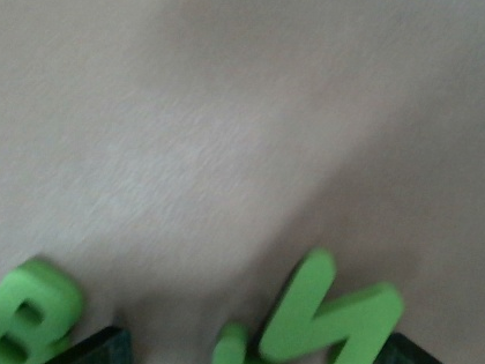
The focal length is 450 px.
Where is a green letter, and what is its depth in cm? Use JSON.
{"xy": [358, 320], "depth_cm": 11.9}
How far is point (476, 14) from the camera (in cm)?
11.7
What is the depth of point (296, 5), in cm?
11.8
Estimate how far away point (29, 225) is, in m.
0.126
